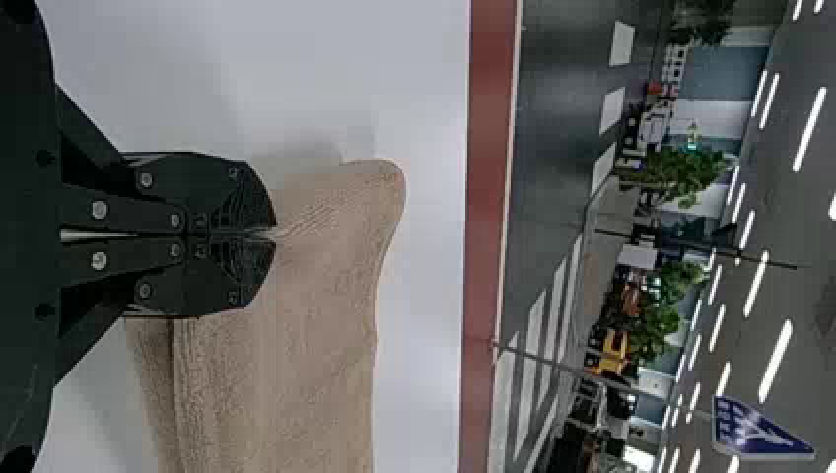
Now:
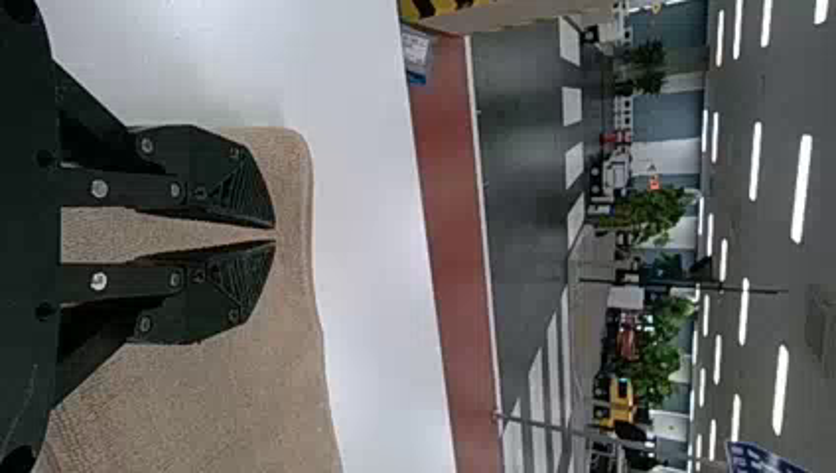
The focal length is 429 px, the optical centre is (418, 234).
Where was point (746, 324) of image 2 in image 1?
[755, 296]
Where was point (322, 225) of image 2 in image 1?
out of view
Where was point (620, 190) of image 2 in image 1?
[654, 145]
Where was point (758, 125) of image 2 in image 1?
[822, 91]
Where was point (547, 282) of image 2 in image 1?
[562, 227]
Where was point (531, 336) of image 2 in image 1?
[538, 277]
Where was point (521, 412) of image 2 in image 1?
[517, 345]
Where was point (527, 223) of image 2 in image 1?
[553, 162]
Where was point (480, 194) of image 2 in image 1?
[510, 120]
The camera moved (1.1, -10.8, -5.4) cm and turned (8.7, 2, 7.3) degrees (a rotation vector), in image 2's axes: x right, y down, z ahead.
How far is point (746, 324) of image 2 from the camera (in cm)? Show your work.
In image 1: (755, 296)
Lens distortion: small
Without the rotation = (755, 296) rotated by (-8.7, -2, -7.3) degrees = (749, 319)
Shift in y = 319 - 324 = -5 px, too small to triangulate
Depth ≈ 730.0 cm
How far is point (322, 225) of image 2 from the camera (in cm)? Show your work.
In image 1: out of view, so can't triangulate
Depth ≈ 36.8 cm
